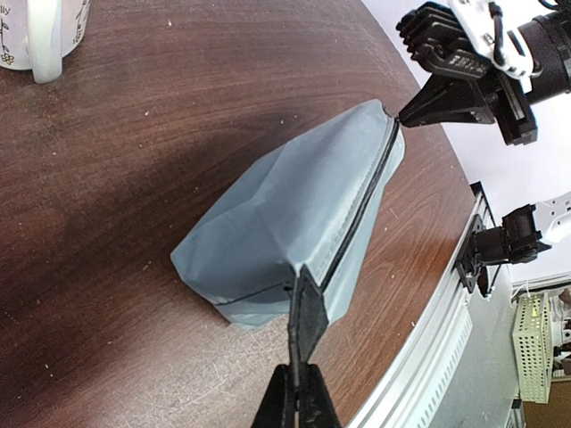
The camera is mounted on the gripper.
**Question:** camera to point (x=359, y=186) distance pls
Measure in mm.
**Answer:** About 156 millimeters

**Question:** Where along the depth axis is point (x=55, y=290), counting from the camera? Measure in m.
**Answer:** About 0.136 meters

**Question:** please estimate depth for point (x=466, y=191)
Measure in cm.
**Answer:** About 56.2 centimeters

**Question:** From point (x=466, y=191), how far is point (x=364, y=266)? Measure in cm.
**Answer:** About 40.9 centimeters

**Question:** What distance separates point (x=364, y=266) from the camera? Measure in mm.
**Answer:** About 298 millimeters

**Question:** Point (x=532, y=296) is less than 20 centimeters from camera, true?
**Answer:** No

